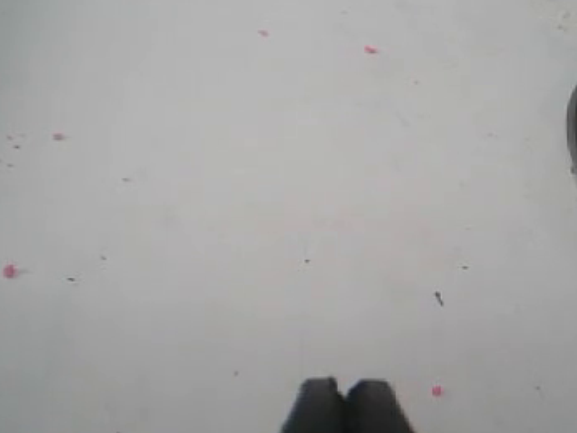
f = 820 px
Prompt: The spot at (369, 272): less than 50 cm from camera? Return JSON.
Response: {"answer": true}

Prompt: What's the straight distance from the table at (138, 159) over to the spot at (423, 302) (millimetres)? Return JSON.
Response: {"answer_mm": 143}

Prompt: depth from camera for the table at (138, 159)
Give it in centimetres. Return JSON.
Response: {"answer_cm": 36.6}

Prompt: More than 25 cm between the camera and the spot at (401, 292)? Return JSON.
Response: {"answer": true}

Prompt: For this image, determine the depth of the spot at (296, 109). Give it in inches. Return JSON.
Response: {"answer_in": 16.0}

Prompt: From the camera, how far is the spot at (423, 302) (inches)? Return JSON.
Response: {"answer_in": 12.0}

